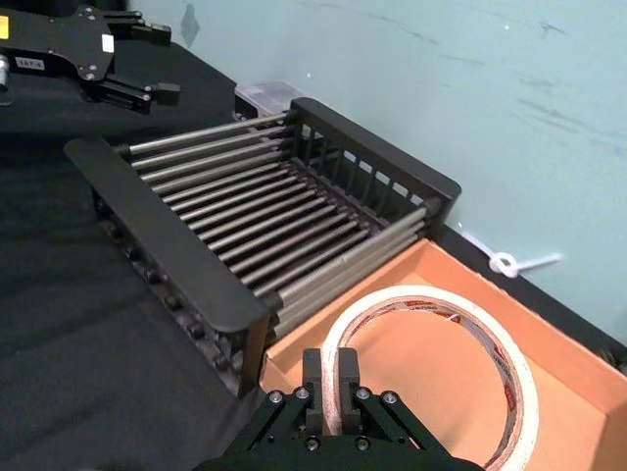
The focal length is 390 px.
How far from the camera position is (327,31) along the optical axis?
1.589 ft

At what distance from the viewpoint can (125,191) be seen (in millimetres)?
259

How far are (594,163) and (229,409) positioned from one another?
350mm

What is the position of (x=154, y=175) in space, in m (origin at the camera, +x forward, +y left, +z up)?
(0.343, 0.144, 0.059)

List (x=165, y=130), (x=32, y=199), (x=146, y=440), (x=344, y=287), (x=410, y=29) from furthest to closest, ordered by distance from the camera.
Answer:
(x=165, y=130)
(x=410, y=29)
(x=32, y=199)
(x=344, y=287)
(x=146, y=440)

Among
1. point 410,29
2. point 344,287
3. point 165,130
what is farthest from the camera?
point 165,130

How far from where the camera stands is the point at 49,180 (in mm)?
388

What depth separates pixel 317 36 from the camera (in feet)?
1.639

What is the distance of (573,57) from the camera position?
1.019ft

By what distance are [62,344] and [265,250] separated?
17.1cm

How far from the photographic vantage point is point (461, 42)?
1.213 feet

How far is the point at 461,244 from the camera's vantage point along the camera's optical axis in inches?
16.87

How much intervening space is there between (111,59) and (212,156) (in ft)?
0.387

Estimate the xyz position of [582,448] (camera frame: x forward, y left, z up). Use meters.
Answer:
(0.274, -0.191, -0.149)

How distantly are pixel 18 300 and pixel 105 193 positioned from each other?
11.2 centimetres

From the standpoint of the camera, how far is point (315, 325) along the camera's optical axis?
271 mm

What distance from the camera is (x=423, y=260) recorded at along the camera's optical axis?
373 mm

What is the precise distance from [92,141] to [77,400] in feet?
0.610

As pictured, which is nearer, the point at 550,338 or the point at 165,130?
the point at 550,338

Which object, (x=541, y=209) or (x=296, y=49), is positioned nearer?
(x=541, y=209)

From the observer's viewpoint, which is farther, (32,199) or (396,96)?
(396,96)

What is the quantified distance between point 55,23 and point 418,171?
0.328m

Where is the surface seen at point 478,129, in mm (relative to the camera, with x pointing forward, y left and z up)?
(388, -164, 113)
